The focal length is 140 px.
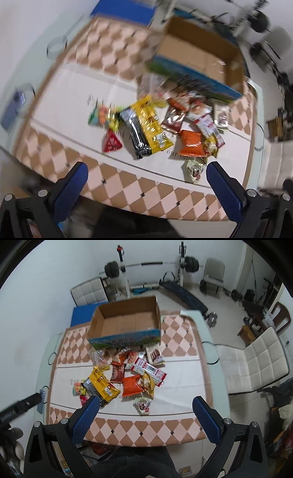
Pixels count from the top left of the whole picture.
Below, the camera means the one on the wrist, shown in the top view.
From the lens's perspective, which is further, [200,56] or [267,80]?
[267,80]

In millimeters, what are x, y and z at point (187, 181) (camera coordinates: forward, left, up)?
(427, -134, -201)

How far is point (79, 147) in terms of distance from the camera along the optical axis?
0.401 m

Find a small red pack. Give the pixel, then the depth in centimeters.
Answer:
(112, 143), 41.3 centimeters

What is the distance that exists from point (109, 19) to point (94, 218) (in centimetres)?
128.4

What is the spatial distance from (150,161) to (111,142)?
129 millimetres

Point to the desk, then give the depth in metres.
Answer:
(122,190), 0.390 metres

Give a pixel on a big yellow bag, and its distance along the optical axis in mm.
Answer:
[148,125], 421 mm

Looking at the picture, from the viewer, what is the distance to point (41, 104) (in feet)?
1.342

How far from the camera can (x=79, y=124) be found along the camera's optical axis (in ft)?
1.374

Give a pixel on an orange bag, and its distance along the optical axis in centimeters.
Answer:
(190, 144), 43.1 centimeters

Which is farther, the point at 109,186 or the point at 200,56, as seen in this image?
the point at 200,56

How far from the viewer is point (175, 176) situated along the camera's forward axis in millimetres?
426

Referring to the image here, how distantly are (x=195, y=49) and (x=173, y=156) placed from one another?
473 mm

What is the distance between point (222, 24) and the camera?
4.823 feet

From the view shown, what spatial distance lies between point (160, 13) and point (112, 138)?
1.987 m

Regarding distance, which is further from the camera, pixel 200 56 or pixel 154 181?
pixel 200 56

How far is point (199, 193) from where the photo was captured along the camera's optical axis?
0.423 meters

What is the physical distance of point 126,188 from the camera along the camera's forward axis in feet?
1.291

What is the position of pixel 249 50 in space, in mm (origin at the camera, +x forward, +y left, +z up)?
(1783, -1730, 1175)

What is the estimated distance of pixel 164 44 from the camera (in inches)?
21.42
